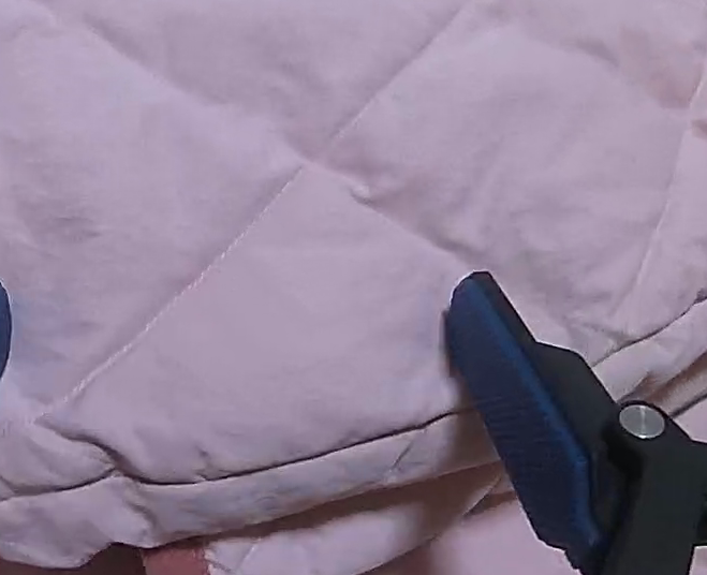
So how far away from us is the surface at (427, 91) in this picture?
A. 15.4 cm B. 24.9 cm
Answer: A
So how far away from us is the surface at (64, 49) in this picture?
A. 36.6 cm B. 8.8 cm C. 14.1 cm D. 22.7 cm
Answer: C
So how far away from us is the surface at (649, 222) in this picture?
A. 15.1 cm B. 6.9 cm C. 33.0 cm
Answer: A
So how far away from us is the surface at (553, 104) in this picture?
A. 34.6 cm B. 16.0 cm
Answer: B
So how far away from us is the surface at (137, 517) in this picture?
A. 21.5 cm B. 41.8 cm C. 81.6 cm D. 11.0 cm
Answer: D
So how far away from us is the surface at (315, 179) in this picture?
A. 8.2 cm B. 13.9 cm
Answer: B
